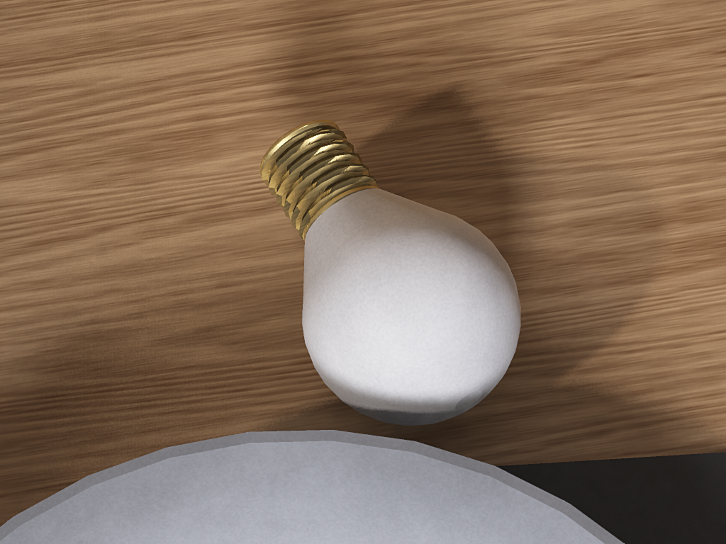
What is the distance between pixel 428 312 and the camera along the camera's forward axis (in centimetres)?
67.7

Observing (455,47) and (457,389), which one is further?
(455,47)

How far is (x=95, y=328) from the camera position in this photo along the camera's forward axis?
2.429 ft

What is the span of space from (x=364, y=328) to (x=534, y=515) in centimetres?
6.4

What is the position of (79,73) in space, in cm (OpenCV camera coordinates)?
(-8.2, -5.8, 77.7)

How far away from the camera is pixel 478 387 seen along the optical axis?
69.1 cm

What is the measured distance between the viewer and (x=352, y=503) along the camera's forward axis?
681mm

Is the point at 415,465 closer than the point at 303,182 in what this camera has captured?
Yes

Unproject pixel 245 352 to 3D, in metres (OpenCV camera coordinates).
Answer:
(-0.032, 0.022, 0.735)

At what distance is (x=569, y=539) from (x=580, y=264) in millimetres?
106

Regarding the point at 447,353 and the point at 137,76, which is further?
the point at 137,76

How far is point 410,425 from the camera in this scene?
70.3cm

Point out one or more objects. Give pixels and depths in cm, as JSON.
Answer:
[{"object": "bulb", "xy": [391, 286], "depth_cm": 67.8}]

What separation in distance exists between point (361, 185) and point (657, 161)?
9.2 centimetres

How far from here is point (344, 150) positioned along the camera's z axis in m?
0.723

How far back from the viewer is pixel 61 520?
0.669 m

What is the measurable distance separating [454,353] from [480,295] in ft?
0.054

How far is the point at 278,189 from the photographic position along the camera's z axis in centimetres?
72.1
